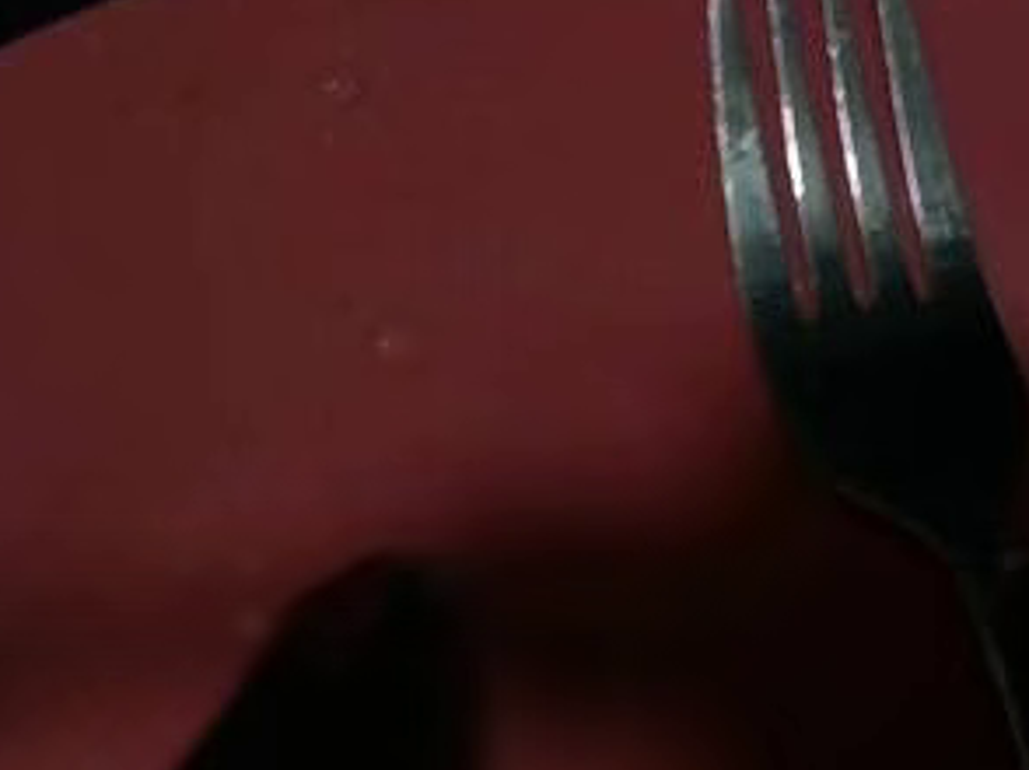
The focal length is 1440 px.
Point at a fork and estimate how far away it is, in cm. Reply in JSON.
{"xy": [887, 358], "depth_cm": 11.0}
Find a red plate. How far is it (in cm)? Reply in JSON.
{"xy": [313, 260], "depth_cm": 11.1}
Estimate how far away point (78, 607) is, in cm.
10.2
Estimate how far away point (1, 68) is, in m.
0.111
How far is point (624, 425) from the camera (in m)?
0.110
